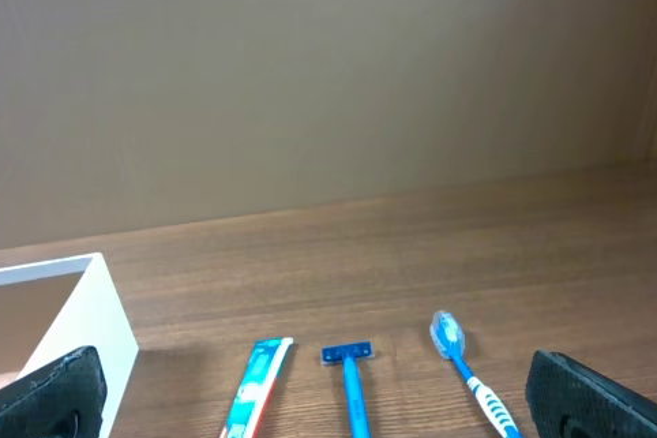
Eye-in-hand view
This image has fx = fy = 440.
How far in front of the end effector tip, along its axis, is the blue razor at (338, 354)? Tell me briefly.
Something like 0.201 meters.
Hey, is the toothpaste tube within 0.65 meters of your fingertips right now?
yes
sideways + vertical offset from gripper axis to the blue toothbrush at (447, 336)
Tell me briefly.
Shift 0.092 meters to the right and 0.161 meters down.
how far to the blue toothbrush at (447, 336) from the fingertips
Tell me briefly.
My estimate: 0.271 meters.
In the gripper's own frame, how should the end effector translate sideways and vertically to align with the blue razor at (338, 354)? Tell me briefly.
Shift 0.008 meters to the right and 0.182 meters down.
